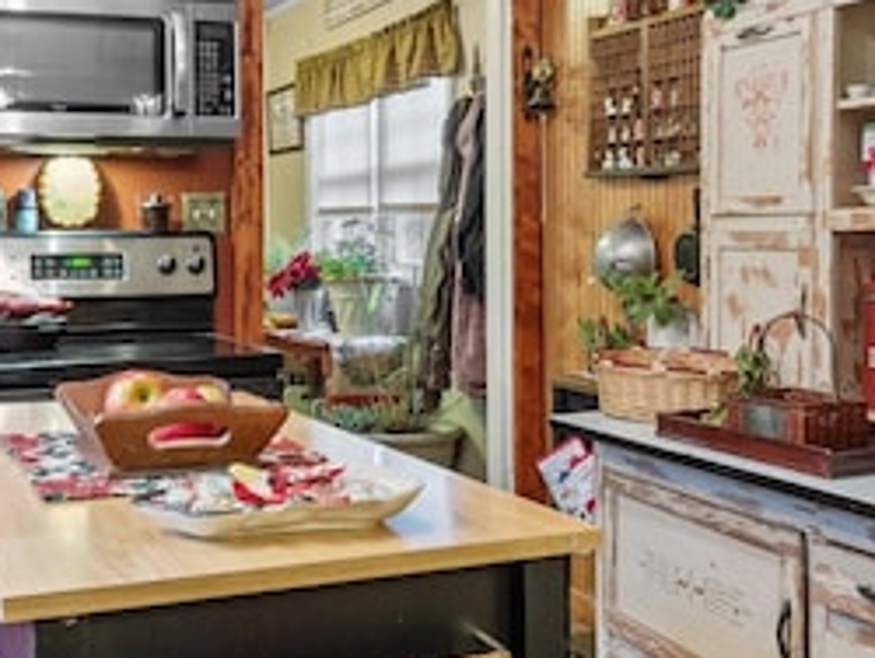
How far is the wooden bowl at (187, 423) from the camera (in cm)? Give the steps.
Edges: (65, 412), (289, 412)
Physical span ~ 28.5 cm
Span in the image = 289 - 65 = 224 px
Focal length ~ 1170 px
Depth = focal length * physical span / span in the image = 1170 * 28.5 / 224 = 148.9 cm
